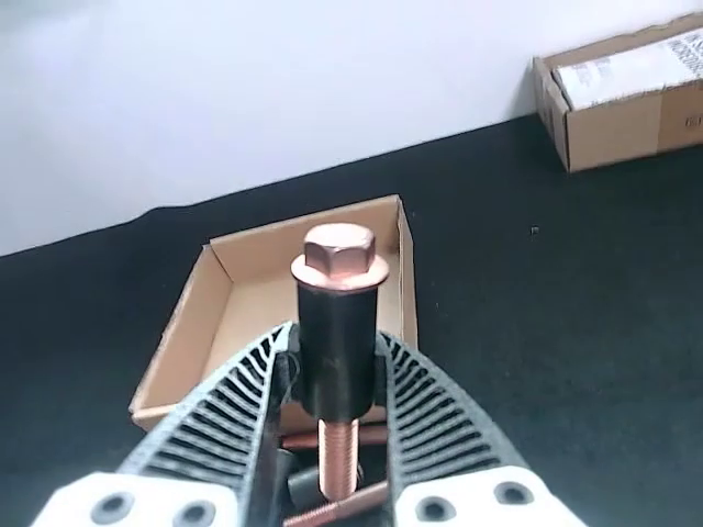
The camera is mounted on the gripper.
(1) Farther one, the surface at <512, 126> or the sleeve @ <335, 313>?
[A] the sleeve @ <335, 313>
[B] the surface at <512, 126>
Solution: [B] the surface at <512, 126>
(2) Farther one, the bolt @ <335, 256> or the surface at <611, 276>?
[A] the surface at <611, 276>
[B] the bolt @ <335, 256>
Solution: [A] the surface at <611, 276>
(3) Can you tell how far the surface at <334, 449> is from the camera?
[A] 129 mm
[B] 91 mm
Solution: [A] 129 mm
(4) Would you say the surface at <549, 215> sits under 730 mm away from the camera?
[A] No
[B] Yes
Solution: [B] Yes
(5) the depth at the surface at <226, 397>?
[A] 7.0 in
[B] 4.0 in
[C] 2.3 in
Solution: [B] 4.0 in
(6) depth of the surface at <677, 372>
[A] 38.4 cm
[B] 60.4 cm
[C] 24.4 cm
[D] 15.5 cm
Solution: [C] 24.4 cm
